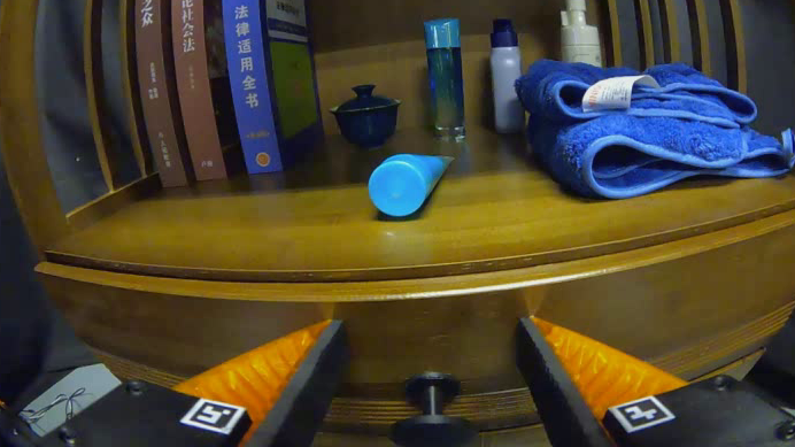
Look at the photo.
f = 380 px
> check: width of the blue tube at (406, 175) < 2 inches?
yes
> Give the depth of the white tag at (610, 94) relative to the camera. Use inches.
7.8 inches
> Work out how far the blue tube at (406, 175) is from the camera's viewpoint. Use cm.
19.0 centimetres
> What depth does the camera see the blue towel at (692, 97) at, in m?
0.201 metres
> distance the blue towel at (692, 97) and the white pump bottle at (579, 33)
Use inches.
8.5 inches
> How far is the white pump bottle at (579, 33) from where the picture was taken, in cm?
37.6 centimetres
